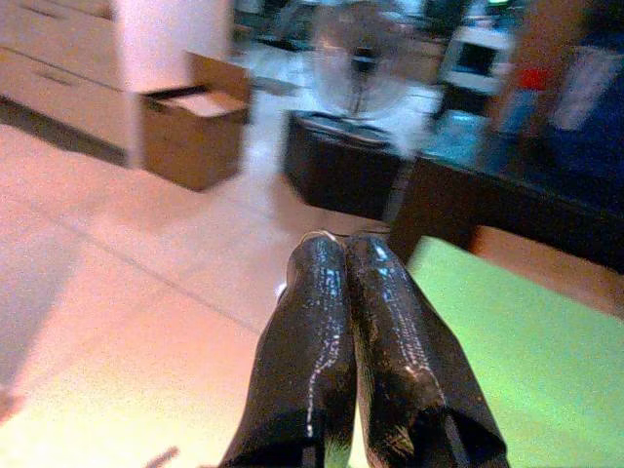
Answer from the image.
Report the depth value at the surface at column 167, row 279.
~1.075 m.
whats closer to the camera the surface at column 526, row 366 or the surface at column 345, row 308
The surface at column 345, row 308.
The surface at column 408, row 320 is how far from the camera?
~0.064 m.
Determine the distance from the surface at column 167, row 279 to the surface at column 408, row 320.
~1.097 m.
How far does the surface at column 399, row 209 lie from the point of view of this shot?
~0.871 m.
